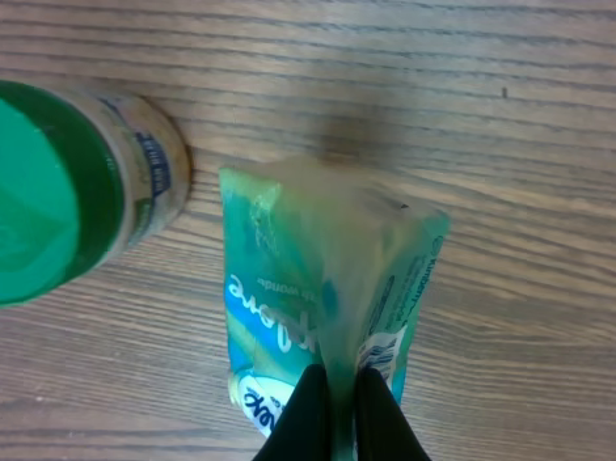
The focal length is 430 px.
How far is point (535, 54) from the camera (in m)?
0.18
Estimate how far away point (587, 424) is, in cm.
23.4
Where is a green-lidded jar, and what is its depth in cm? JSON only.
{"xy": [66, 163], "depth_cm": 11.6}
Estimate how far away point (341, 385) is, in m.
0.08
